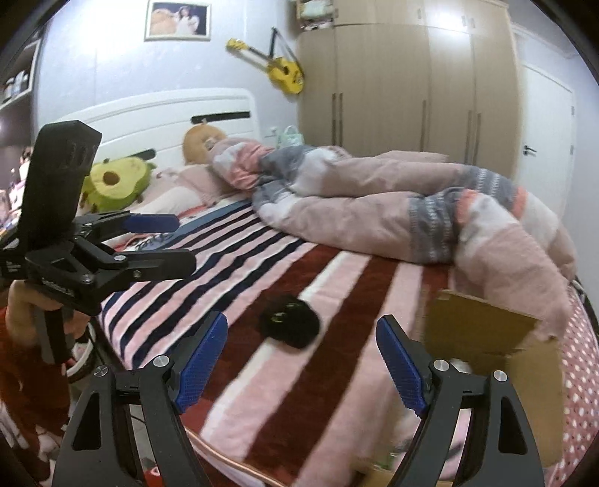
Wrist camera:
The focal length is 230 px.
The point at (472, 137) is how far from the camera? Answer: 1.32 meters
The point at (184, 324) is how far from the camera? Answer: 0.39 meters
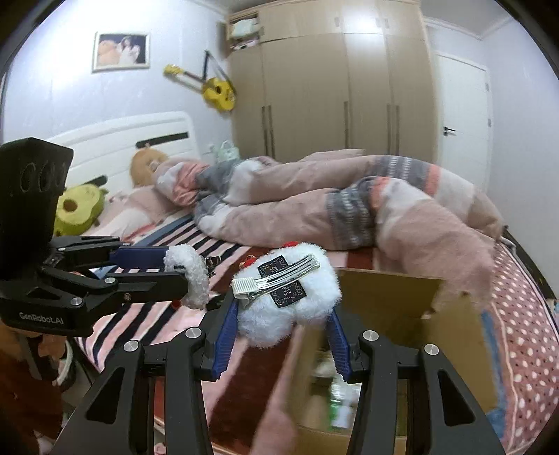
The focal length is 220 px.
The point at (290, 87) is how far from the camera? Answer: 1.77 meters
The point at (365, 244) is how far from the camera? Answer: 0.58 meters
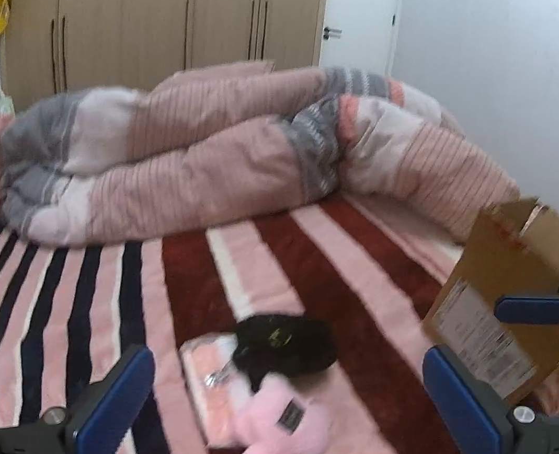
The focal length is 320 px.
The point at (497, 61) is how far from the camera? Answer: 1.66 meters
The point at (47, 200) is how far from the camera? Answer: 0.48 meters
